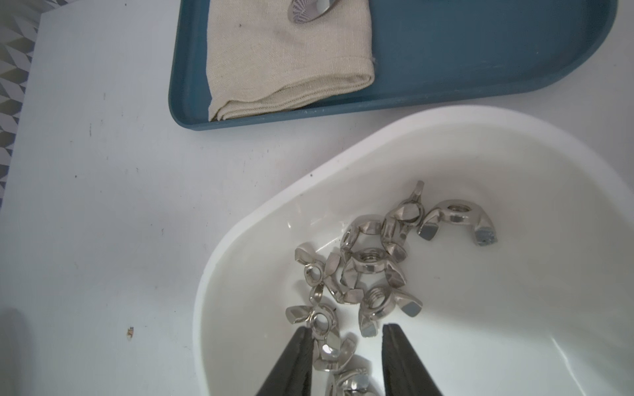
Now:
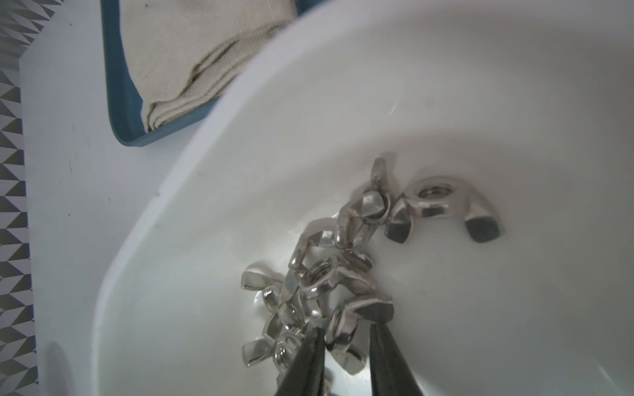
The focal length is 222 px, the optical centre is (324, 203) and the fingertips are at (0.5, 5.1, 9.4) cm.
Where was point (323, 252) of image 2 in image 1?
[364, 239]
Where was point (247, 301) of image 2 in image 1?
[289, 274]
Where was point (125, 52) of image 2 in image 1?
[209, 54]
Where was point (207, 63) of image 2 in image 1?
[294, 85]
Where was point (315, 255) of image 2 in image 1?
[359, 242]
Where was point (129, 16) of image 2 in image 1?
[221, 28]
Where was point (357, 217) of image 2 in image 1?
[397, 220]
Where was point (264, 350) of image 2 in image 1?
[303, 314]
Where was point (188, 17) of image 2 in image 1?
[283, 48]
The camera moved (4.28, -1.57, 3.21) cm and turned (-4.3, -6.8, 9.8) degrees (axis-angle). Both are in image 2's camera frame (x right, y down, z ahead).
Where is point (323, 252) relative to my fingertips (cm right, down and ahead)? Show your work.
Same point in image 1: (364, 239)
Lens distortion: small
Corrected for the turn = (364, 239) rotated by (4.3, 6.8, -9.8) degrees = (396, 213)
Shift in x = 396 − 323 = 73 px
Pixels from centre = 396 − 324 = 72 px
Depth = (focal length × move right − pixels from centre × move ahead) ÷ shift = (222 × 4.28 − 72 × 3.21) ÷ 73 = (950.16 − 231.12) ÷ 73 = 719.04 ÷ 73 = 9.8 cm
Right of the camera ≈ -0.1 cm
Down from the camera ≈ 2.0 cm
Offset = (right, down, depth) − fingertips = (-0.1, 2.0, 9.8) − (0.5, 5.1, 9.4) = (-0.6, -3.1, 0.4) cm
Between the fingers? no
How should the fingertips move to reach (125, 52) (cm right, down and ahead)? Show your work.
Same point in image 1: (209, 54)
Lens distortion: small
Corrected for the turn = (209, 54) rotated by (4.3, 6.8, -9.8) degrees = (212, 58)
Shift in x = 212 − 125 = 87 px
Pixels from centre = 212 − 324 = -112 px
Depth = (focal length × move right − pixels from centre × move ahead) ÷ shift = (222 × 4.28 − (-112) × 3.21) ÷ 87 = (950.16 − (-359.52)) ÷ 87 = 1309.68 ÷ 87 = 15.1 cm
Right of the camera ≈ -13.6 cm
Down from the camera ≈ -9.6 cm
Offset = (right, down, depth) − fingertips = (-13.6, -9.6, 15.1) − (0.5, 5.1, 9.4) = (-14.1, -14.7, 5.7) cm
Between the fingers? no
